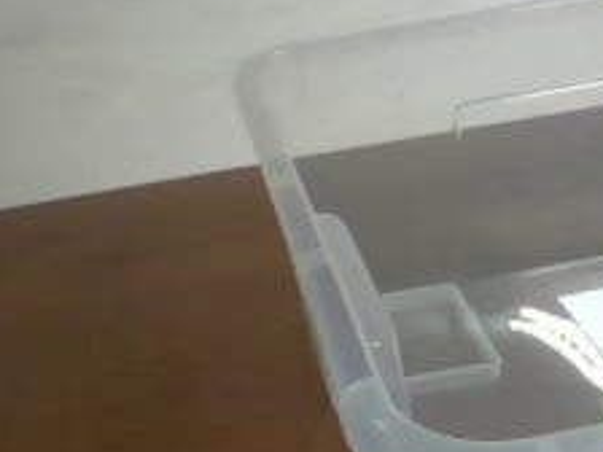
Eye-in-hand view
Distance of the spot at (x=195, y=44) from the lens?
about 59.8 centimeters
Let me know the depth of the spot at (x=410, y=243).
about 44.3 centimeters
Tell me how far into the scene the spot at (x=149, y=160) sits, measured from the camera.
about 62.9 centimeters
